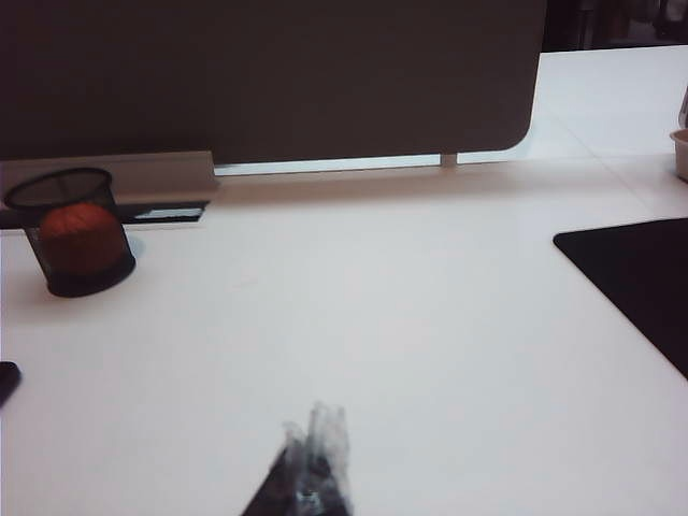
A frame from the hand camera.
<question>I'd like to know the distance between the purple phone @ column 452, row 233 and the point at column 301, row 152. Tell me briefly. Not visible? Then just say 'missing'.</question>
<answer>missing</answer>
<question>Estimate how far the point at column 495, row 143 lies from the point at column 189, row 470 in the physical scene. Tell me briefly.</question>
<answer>About 541 millimetres, straight-line.</answer>
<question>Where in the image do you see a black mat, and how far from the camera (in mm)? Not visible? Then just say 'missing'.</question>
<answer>column 640, row 278, 439 millimetres</answer>
